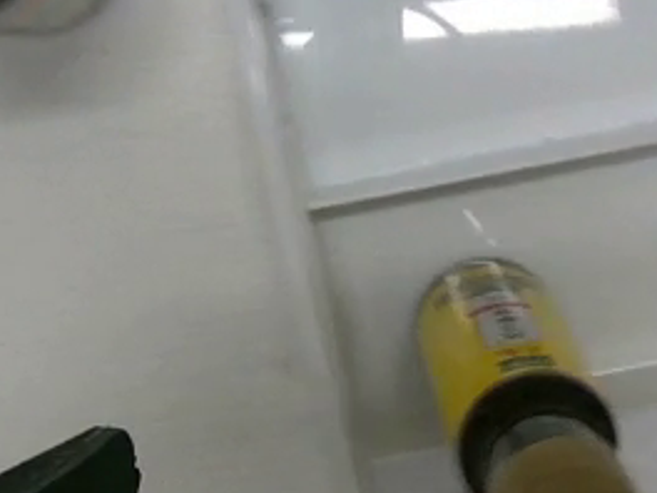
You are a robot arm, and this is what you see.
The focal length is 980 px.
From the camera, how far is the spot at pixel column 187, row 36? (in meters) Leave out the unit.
0.308
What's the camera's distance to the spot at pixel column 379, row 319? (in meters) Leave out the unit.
0.315
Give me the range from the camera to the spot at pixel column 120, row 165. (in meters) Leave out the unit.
0.317
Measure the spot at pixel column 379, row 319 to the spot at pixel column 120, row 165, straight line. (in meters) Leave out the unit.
0.094
